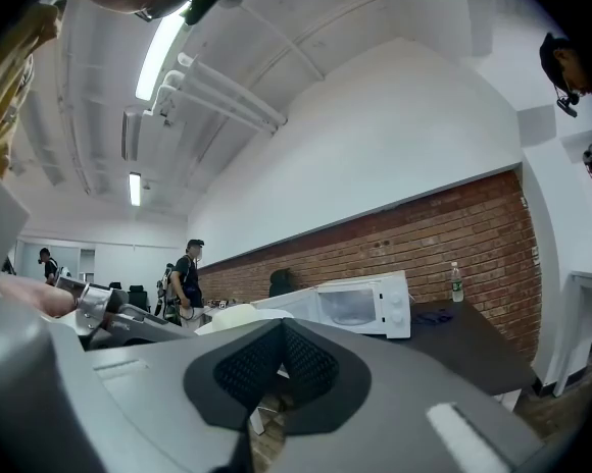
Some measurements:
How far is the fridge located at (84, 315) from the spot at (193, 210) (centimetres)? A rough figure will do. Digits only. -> Not in this picture.
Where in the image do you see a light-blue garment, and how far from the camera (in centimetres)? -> No light-blue garment in view.
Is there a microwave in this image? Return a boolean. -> True
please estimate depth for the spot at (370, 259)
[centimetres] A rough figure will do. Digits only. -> 109
